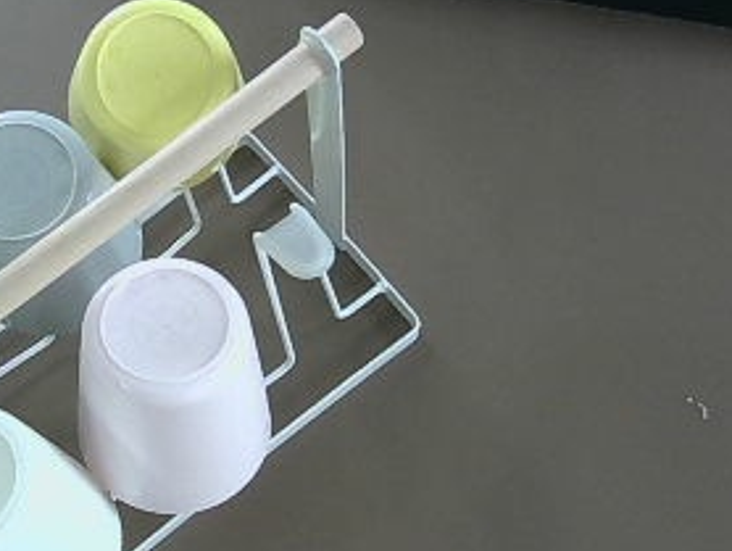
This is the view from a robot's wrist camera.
The point at (290,119) sits 60.9 cm from the camera.
The camera is separated from the point at (290,438) by 55.3 cm.
Along the camera's viewing axis, the point at (714,3) is 62.0 cm out.
